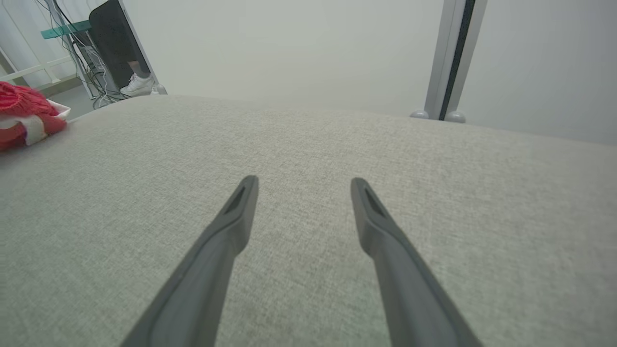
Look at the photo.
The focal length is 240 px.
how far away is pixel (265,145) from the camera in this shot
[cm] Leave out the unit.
22.4
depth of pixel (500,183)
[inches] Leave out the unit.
6.1
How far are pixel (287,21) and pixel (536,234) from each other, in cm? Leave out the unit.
58.6
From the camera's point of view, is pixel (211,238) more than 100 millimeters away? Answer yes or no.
No
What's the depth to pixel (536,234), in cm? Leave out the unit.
12.0
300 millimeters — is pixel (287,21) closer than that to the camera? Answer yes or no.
No
